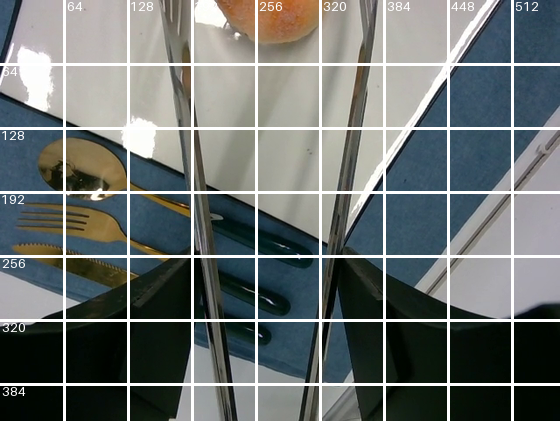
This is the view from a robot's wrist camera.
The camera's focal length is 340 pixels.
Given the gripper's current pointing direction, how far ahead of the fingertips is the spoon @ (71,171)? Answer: 2.9 inches
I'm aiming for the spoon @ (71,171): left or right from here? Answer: left
